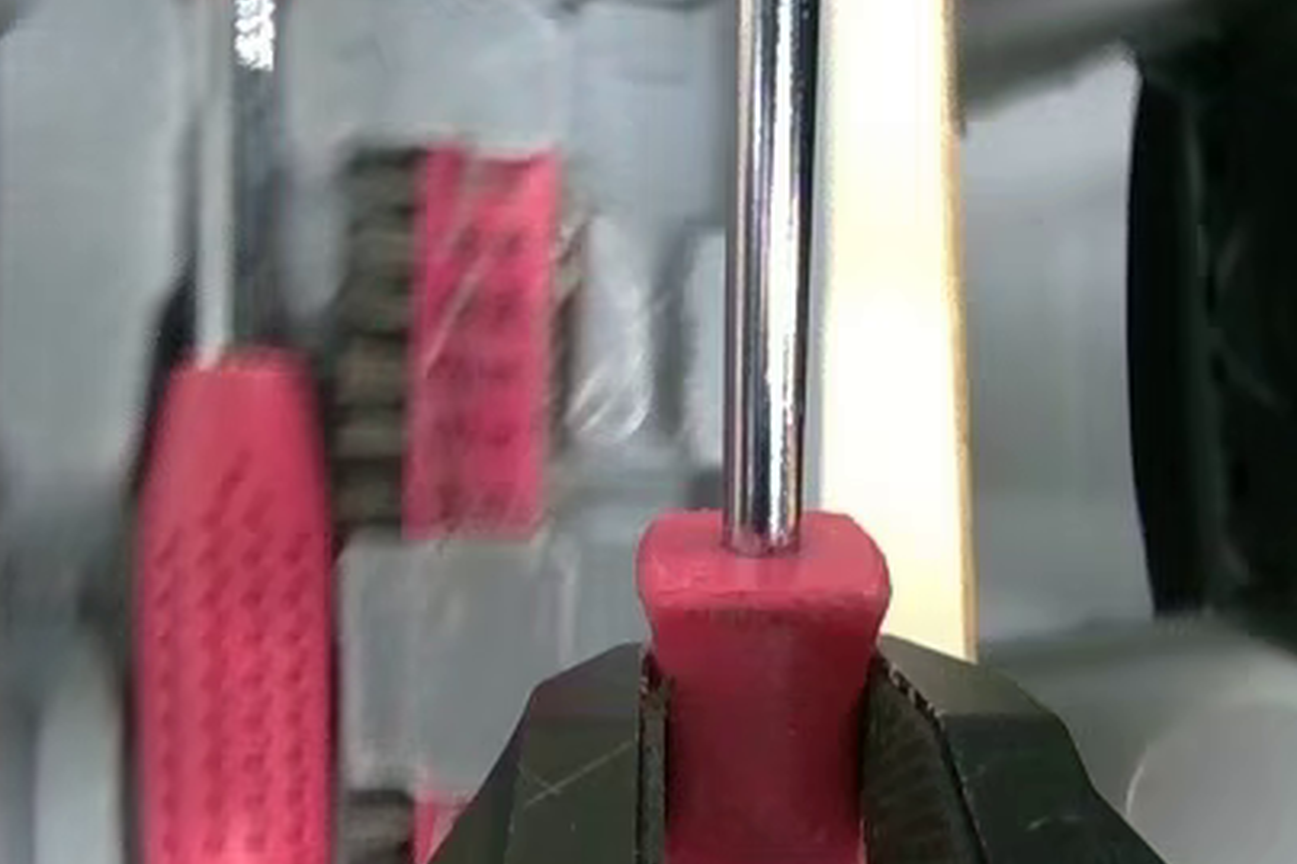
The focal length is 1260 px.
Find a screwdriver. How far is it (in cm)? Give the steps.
Location: (765, 592)
Edges: (640, 584), (887, 584)
Size in pixels = 887 - 640 = 247 px
Physical size ≈ 1.7 cm
Depth = focal length · physical size / size in pixels = 1260 · 1.7 / 247 = 8.7 cm
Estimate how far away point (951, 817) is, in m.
0.071
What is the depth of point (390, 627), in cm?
15.0
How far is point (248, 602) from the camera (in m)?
0.142
